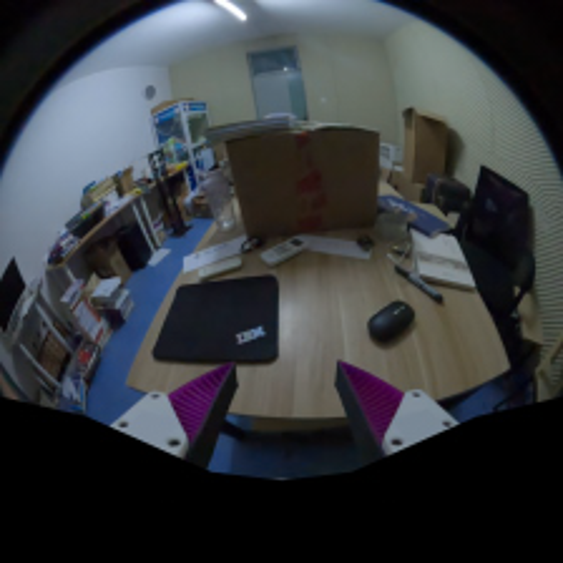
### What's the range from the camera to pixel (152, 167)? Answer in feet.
6.4 feet.

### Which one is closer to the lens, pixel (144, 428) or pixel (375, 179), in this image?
Pixel (144, 428).

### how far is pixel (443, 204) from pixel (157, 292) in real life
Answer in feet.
8.2 feet.

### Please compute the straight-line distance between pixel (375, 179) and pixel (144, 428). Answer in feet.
2.2 feet.

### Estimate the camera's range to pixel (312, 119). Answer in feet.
9.0 feet.

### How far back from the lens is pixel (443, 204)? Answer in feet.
4.4 feet.

